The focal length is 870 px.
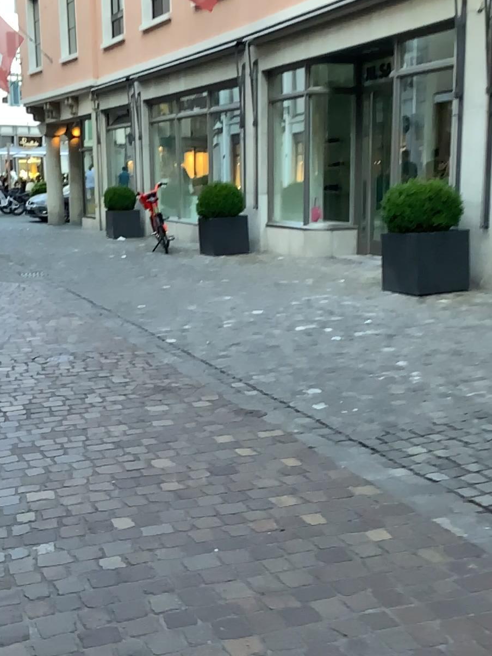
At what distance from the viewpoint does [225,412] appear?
4576 mm

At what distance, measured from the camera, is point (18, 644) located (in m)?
2.27

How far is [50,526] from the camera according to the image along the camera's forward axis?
3064 mm

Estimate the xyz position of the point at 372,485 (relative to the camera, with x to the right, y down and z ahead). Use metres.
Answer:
(0.51, 0.63, 3.51)

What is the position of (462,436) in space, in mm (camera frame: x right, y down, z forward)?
(1011, 509, 4105)

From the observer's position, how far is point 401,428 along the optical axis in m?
4.26

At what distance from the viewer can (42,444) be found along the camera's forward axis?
4.01 m

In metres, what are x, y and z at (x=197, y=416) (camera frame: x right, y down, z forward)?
(-0.25, 0.46, 4.50)

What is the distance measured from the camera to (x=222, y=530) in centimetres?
304

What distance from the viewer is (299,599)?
99.6 inches

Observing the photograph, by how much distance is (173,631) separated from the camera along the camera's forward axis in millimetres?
2338

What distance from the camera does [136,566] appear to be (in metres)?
2.74
